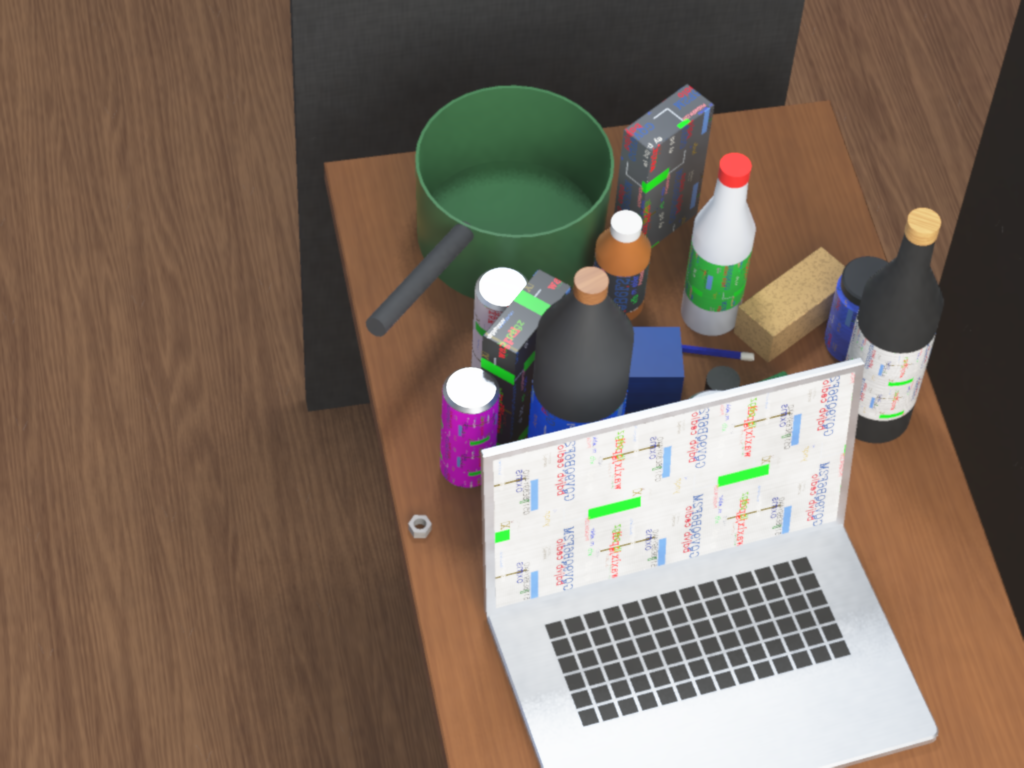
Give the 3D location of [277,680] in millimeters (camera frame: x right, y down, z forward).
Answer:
(-283, 358, 3116)

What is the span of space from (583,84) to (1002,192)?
1.598ft

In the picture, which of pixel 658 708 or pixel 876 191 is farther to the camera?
pixel 876 191

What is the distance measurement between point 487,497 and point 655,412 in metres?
0.167

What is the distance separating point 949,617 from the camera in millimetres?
2435

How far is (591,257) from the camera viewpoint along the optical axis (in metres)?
2.635

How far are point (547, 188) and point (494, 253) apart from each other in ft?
0.603

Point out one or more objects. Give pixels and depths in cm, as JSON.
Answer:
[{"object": "box", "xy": [665, 163], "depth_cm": 257.4}]

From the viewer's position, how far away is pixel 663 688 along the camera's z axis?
7.752 feet

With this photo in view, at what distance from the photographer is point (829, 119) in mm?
2794

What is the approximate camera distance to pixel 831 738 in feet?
7.681

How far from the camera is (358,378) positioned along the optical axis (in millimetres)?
3310

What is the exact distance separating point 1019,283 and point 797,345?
0.390m

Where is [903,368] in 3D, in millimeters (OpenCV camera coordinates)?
(371, -15, 2446)

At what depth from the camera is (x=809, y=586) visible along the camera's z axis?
2433 mm

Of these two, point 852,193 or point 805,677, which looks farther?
point 852,193

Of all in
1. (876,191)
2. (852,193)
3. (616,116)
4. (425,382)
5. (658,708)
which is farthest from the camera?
(876,191)

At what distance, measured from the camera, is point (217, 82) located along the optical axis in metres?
3.673
